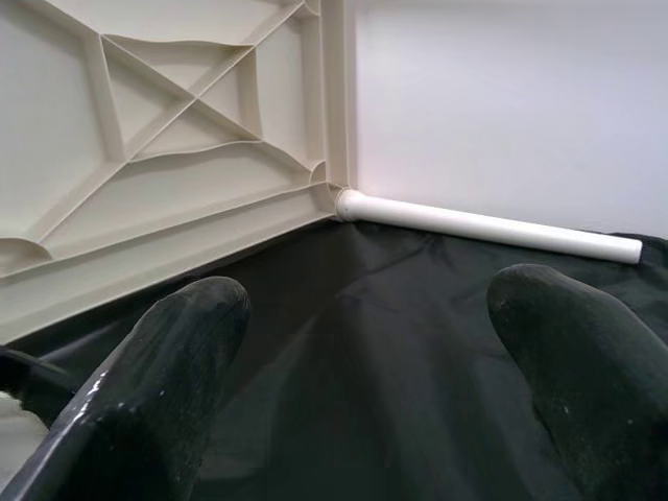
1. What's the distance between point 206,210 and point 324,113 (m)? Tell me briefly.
The actual distance between point 206,210 and point 324,113 is close to 0.204 m.
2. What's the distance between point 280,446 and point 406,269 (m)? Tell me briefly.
The actual distance between point 280,446 and point 406,269 is close to 0.277 m.
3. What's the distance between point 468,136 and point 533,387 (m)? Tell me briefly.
The actual distance between point 468,136 and point 533,387 is close to 0.494 m.
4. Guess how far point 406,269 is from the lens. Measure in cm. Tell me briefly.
From the lens, point 406,269 is about 46.2 cm away.
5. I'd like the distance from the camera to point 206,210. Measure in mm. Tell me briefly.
From the lens, point 206,210 is about 452 mm away.
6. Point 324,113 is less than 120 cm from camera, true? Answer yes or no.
yes
